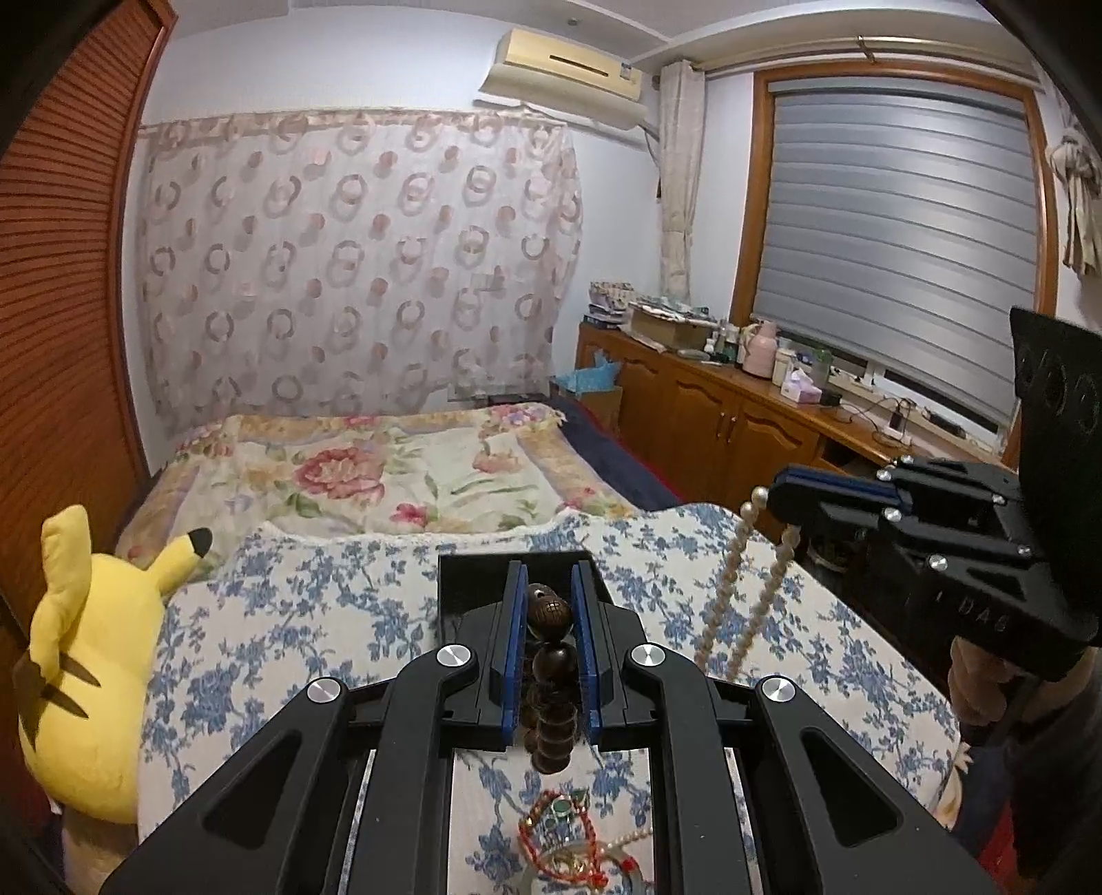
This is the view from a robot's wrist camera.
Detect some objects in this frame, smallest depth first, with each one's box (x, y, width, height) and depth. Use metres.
- floral bedspread: [139, 505, 820, 390], 0.308 m
- black box: [436, 551, 176, 93], 0.340 m
- floral bedspread: [116, 403, 518, 177], 1.187 m
- tissue box: [781, 369, 41, 34], 1.361 m
- wooden cabinet: [715, 399, 104, 141], 1.400 m
- pink thermos: [742, 321, 36, 58], 1.570 m
- wooden cabinet: [654, 366, 86, 136], 1.661 m
- cardboard box: [630, 306, 81, 44], 1.759 m
- cardboard box: [552, 383, 71, 51], 2.036 m

